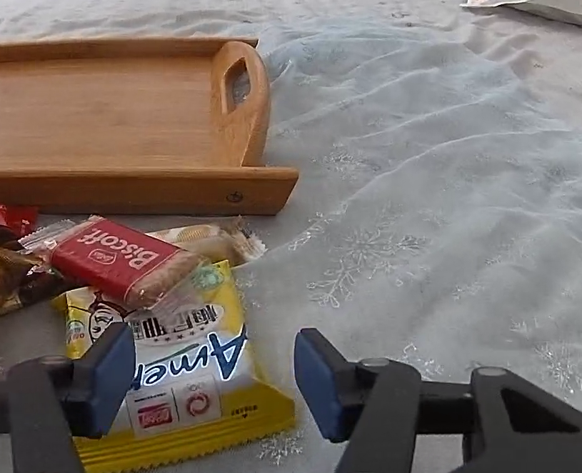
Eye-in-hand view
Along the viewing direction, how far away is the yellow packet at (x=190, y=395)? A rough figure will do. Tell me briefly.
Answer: About 16 centimeters from the camera.
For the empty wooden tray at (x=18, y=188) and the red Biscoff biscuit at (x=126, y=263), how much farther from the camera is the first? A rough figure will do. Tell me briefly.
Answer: 5 centimeters farther.
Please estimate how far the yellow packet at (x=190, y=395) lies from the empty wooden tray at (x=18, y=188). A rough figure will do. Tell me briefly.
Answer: Roughly 16 centimeters in a straight line.
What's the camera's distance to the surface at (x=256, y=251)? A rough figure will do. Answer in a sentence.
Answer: It's roughly 24 centimeters from the lens.
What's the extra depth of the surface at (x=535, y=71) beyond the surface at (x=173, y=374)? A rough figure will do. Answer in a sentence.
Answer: That's about 40 centimeters.
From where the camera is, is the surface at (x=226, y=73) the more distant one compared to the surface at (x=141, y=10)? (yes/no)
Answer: no
